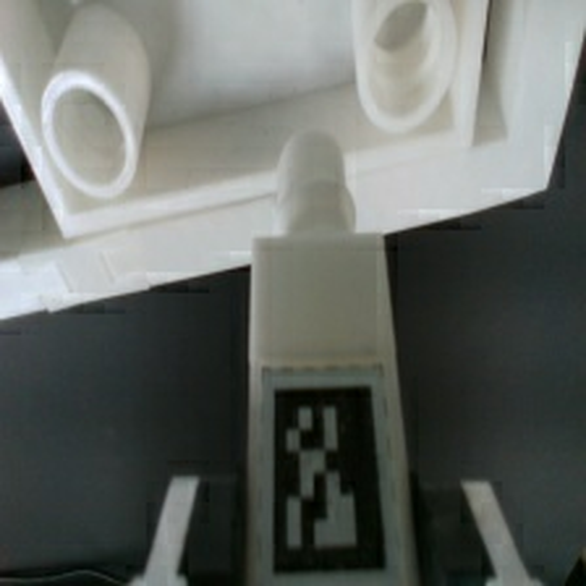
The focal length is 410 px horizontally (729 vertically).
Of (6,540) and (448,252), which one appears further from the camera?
(6,540)

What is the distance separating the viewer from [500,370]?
27.7 cm

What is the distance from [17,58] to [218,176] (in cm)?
7.2

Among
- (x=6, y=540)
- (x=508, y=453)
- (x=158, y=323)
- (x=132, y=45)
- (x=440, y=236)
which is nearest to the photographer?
(x=132, y=45)

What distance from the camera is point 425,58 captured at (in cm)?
15.2

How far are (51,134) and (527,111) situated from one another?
6.83 inches

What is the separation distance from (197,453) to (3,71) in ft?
0.678

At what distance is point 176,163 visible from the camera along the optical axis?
0.555ft

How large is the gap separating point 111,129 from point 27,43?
0.033 metres

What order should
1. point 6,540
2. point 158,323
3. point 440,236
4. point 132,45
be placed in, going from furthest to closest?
point 6,540 > point 158,323 > point 440,236 > point 132,45

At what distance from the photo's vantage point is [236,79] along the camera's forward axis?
17.2 cm

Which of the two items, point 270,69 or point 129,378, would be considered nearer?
point 270,69

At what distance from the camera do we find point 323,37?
0.543 feet

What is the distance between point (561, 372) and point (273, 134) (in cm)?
22.9

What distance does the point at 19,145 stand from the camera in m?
0.186

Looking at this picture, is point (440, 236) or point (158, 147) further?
point (440, 236)

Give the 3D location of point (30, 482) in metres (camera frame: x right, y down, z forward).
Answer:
(-0.209, 0.086, 0.324)

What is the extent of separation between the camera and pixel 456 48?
142 mm

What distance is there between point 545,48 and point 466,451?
8.62 inches

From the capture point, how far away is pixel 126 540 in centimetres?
37.4

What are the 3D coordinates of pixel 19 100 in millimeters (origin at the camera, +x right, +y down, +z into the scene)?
(-96, -37, 144)

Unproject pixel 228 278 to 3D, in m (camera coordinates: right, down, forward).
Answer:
(-0.038, -0.003, 0.230)

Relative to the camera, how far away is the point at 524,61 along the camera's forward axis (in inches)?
5.71
